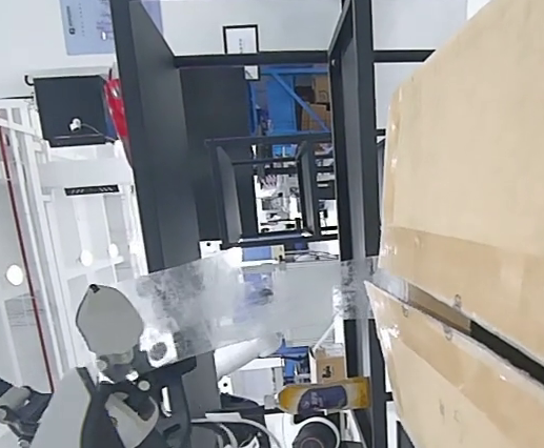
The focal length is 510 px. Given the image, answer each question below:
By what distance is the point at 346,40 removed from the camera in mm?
932

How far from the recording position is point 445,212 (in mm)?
210

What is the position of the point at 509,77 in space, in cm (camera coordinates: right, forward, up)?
(7.2, 15.3, 4.6)

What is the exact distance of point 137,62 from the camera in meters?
0.812

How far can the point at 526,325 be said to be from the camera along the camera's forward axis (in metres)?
0.137

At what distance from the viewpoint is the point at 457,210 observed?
197 millimetres

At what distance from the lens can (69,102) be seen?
4.201 meters

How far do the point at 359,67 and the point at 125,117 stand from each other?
1.136 feet

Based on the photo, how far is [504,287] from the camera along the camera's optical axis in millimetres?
153

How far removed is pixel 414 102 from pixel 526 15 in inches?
4.57

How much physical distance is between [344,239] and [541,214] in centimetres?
96.8

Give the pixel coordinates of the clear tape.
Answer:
(235, 286)

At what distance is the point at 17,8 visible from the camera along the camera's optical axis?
3.983 metres

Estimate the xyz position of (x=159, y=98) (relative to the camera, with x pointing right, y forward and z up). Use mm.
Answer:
(-179, 910, 200)
